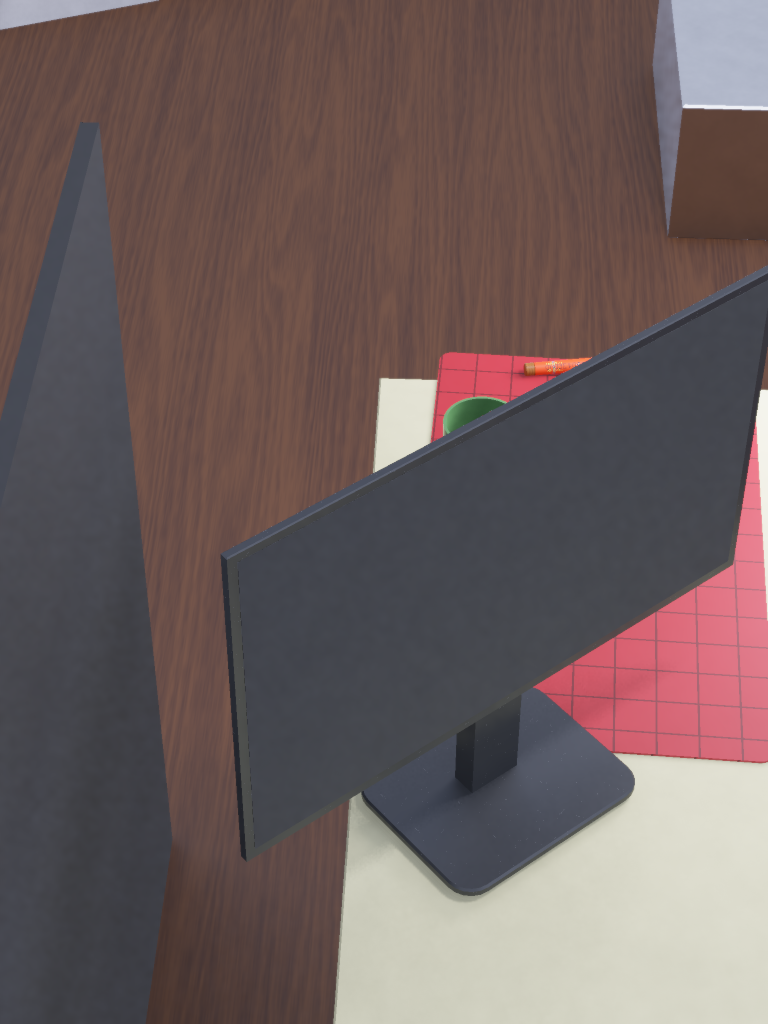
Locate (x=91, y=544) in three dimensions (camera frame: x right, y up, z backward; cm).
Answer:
(-31.3, -3.5, -230.1)

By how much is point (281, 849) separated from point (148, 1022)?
0.333 metres

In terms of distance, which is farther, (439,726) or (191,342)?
(191,342)

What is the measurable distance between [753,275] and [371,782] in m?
0.542

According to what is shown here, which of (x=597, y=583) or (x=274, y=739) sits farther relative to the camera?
(x=597, y=583)

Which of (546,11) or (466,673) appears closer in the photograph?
(466,673)

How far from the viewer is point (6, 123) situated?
14.567ft

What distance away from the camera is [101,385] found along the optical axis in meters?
2.332

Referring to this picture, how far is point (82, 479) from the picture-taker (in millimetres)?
2231

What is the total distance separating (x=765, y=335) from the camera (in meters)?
1.869

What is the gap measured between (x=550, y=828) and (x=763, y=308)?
0.513 meters

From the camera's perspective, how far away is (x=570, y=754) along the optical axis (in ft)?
6.692

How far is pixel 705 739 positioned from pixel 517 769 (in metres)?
0.189

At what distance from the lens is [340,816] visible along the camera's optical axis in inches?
122.58

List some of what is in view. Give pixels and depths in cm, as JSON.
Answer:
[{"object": "monitor", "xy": [489, 599], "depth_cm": 181.8}]

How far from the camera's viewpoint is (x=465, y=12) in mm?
4772

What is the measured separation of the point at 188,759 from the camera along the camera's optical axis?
10.470 feet

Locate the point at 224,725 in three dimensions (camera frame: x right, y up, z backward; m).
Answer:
(-0.240, -0.322, -3.240)
